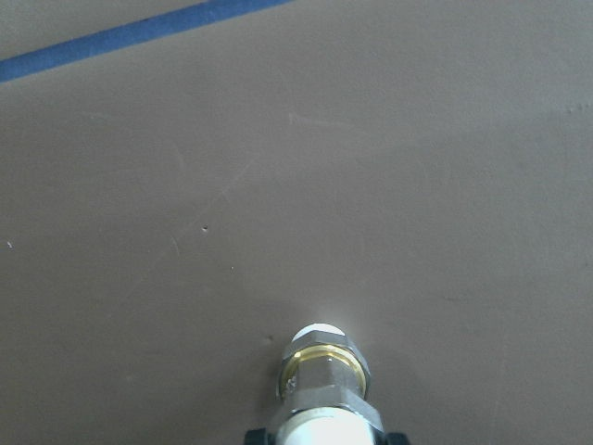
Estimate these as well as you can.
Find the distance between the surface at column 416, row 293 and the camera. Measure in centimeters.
21.4
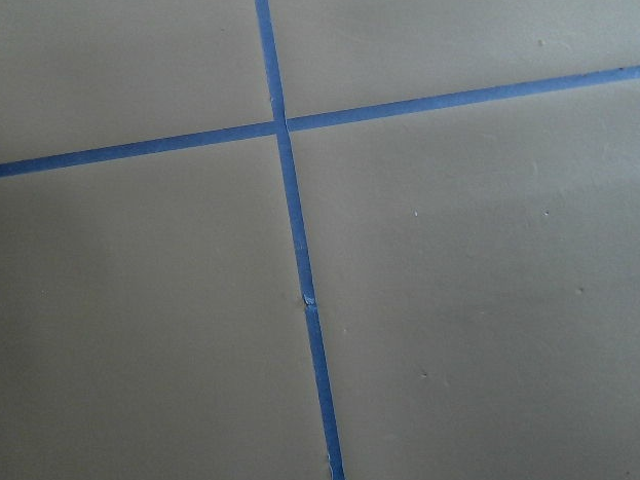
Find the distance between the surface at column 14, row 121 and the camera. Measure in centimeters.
35.5
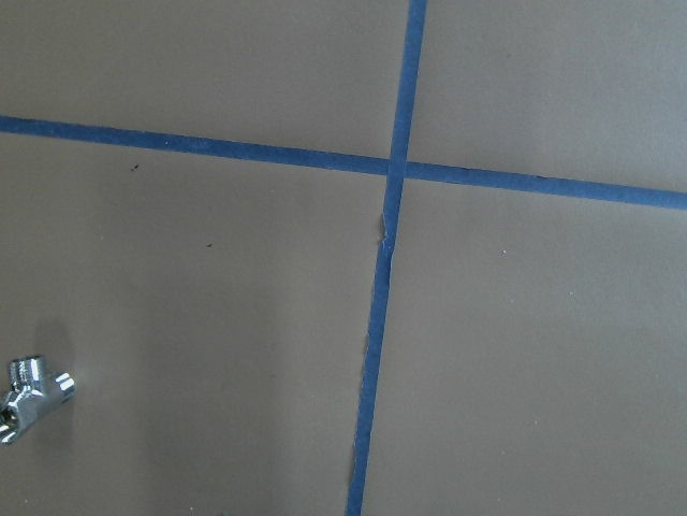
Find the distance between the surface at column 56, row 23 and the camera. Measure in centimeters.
29.3
